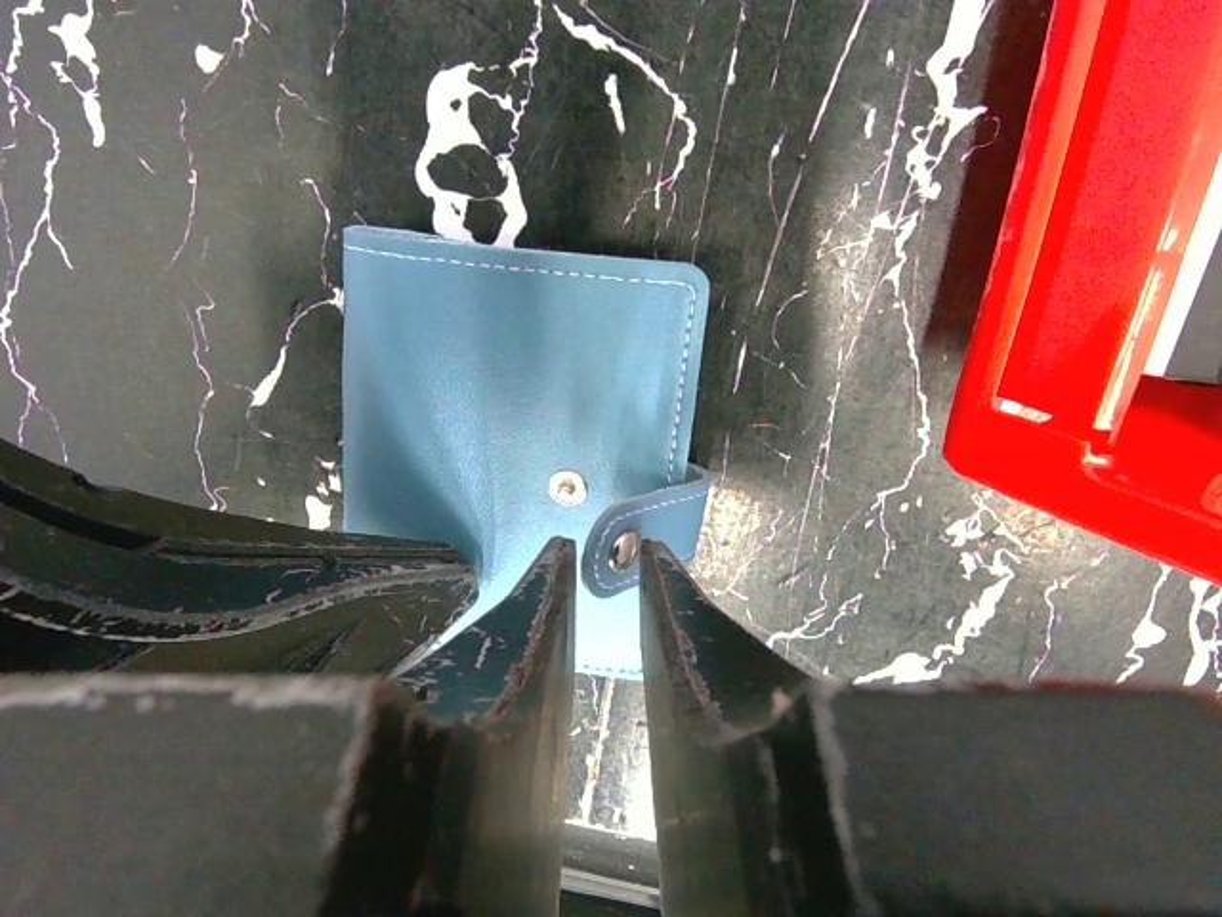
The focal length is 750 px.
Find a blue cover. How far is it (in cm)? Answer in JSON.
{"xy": [506, 367], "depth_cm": 16.0}
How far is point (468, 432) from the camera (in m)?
0.167
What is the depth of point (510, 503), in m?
0.174
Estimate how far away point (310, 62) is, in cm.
16.0
